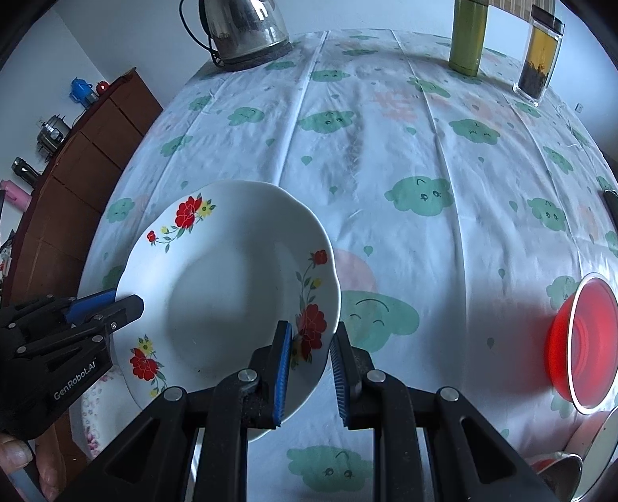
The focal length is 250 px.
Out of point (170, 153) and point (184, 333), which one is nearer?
point (184, 333)

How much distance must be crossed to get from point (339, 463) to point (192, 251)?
198mm

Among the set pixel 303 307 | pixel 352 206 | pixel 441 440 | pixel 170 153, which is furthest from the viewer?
pixel 170 153

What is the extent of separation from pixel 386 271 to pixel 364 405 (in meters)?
0.128

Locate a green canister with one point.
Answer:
[467, 35]

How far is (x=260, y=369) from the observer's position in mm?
82

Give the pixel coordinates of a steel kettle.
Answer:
(246,26)

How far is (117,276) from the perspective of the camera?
0.235 meters

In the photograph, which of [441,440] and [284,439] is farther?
[284,439]

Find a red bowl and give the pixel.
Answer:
(585, 342)

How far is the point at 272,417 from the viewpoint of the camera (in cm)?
6.0

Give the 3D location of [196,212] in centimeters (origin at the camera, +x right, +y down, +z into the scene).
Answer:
(-8.6, -3.0, 17.2)

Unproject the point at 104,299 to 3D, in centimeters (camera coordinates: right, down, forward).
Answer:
(-16.0, 3.5, 14.0)

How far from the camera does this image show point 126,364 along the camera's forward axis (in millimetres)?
129

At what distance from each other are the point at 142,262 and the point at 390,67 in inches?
17.54

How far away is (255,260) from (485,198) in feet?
0.720

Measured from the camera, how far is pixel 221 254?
17.1 cm

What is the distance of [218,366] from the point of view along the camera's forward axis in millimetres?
141

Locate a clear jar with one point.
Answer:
(538, 55)

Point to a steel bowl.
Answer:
(585,461)

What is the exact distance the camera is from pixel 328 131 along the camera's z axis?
0.843 ft

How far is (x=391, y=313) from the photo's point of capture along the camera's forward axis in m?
0.168
